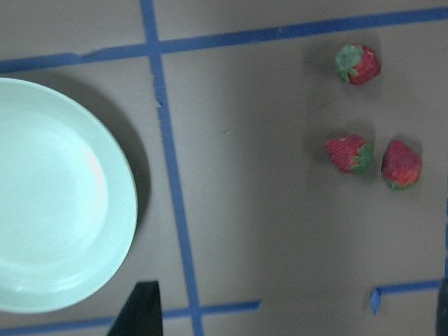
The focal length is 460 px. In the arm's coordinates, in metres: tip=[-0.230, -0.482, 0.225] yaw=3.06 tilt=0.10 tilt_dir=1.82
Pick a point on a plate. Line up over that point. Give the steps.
Plate: at (38, 194)
Going straight down, the gripper lands at: (275, 144)
Offset right in the picture ≈ -0.200 m
Offset up in the picture ≈ -0.037 m
Picture right, in the arm's axes = (cos(yaw), sin(yaw)) = (cos(3.06), sin(3.06)) = (-0.997, 0.082)
Picture up, in the arm's axes = (-sin(yaw), cos(yaw)) = (-0.082, -0.997)
Move = offset right · picture right + offset up · picture up = -0.200 · (-0.997, 0.082) + (-0.037) · (-0.082, -0.997) = (0.202, 0.020) m
Goal = tip + move = (-0.230, -0.482) + (0.202, 0.020) = (-0.028, -0.462) m
Distance to move = √(0.202² + 0.020²) = 0.203 m
Lined up before the move (within 0.02 m)? 0.203 ≥ 0.02, so no
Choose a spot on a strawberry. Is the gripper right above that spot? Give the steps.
Strawberry: at (358, 65)
Going straight down, the gripper lands at: (275, 144)
Offset right in the picture ≈ 0.060 m
Offset up in the picture ≈ 0.064 m
Picture right, in the arm's axes = (cos(yaw), sin(yaw)) = (cos(3.06), sin(3.06)) = (-0.997, 0.082)
Picture up, in the arm's axes = (-sin(yaw), cos(yaw)) = (-0.082, -0.997)
Move = offset right · picture right + offset up · picture up = 0.060 · (-0.997, 0.082) + 0.064 · (-0.082, -0.997) = (-0.065, -0.059) m
Goal = tip + move = (-0.230, -0.482) + (-0.065, -0.059) = (-0.295, -0.541) m
Distance to move = √((-0.065)² + (-0.059)²) = 0.088 m
Lined up (within 0.02 m)? 0.088 ≥ 0.02, so no
